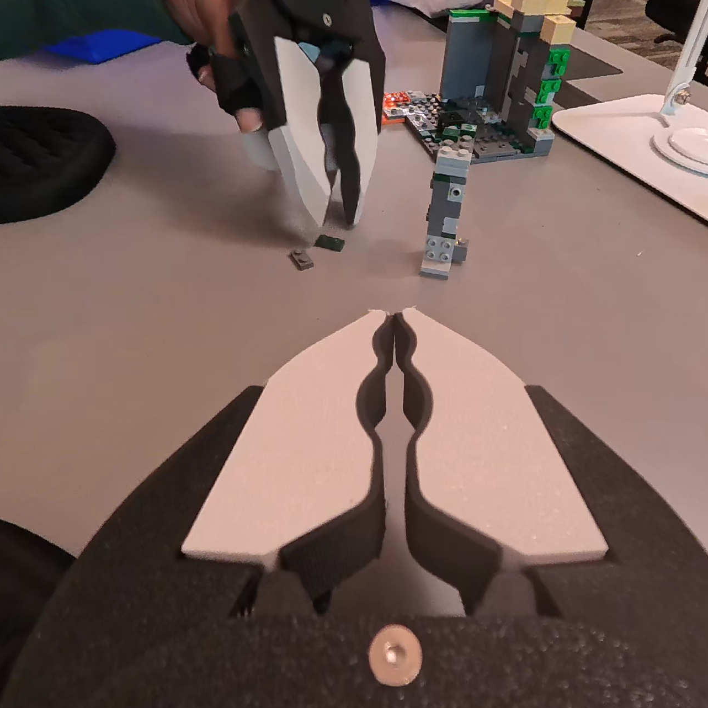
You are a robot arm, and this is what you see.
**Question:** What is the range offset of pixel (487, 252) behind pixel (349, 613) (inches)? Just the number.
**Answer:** 4.6

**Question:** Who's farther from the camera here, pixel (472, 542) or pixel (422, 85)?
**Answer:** pixel (422, 85)

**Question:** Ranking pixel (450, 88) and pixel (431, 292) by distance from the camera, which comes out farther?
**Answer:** pixel (450, 88)

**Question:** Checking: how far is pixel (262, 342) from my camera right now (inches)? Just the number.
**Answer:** 8.7

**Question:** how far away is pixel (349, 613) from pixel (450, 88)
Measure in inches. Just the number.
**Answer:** 16.0

